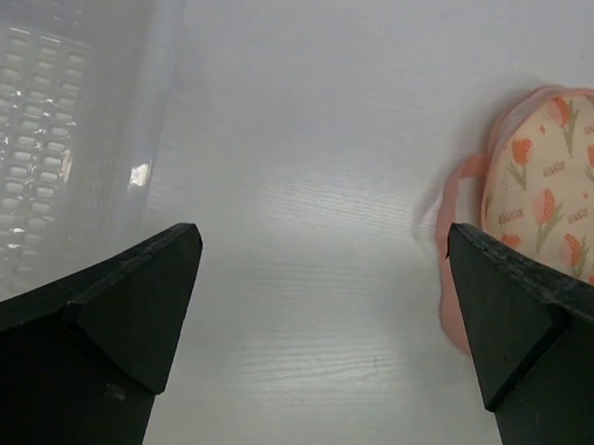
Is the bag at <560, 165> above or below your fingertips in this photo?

Above.

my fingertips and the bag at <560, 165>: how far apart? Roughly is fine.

0.33 m.

